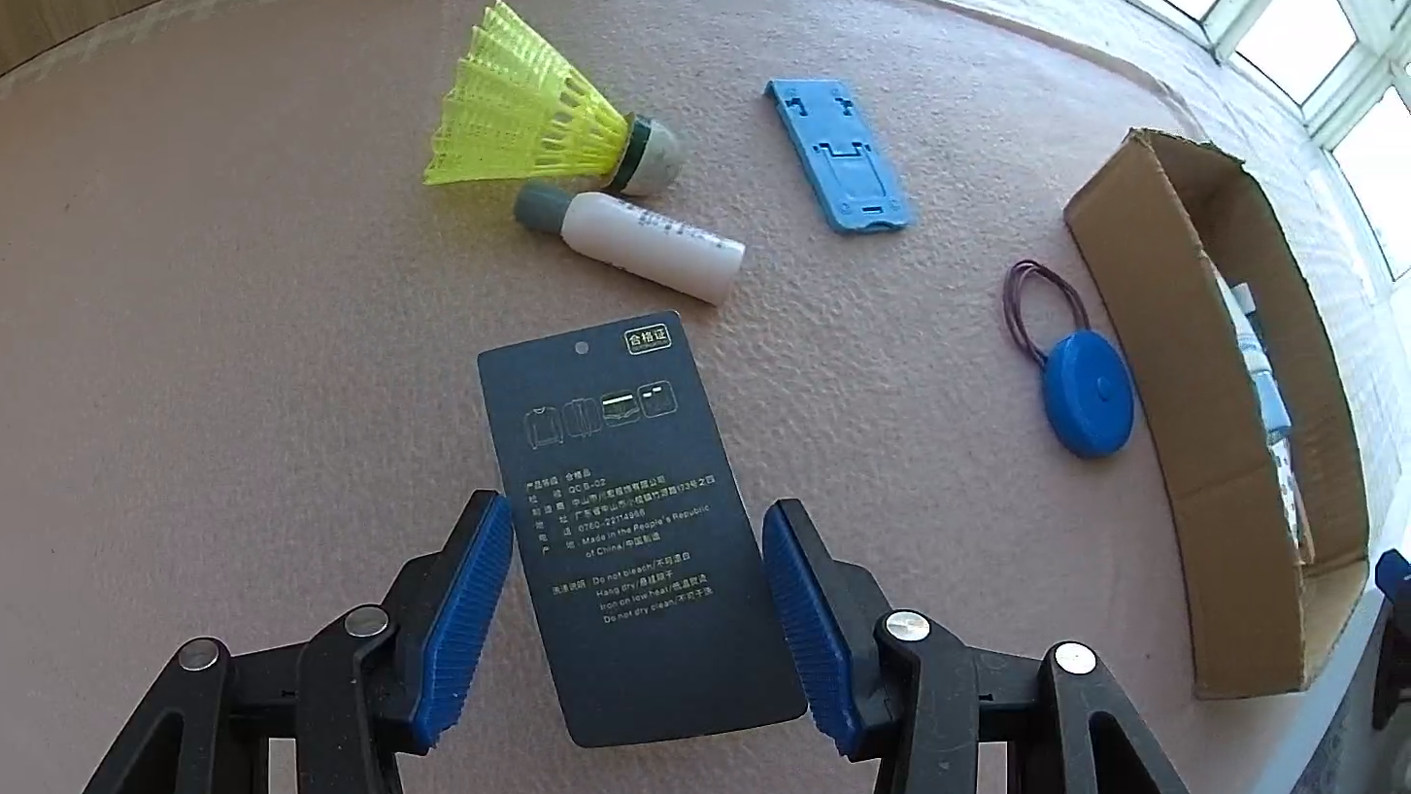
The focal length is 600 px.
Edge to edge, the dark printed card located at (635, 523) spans 49 mm.
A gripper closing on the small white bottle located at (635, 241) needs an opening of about 19 mm.
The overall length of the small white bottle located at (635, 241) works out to 71 mm.
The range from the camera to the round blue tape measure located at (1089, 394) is 178 mm.
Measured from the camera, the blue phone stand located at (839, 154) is 217 mm away.
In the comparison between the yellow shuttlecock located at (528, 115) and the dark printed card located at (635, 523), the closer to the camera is the dark printed card.
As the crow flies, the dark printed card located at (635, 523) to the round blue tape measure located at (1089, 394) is 180 mm.
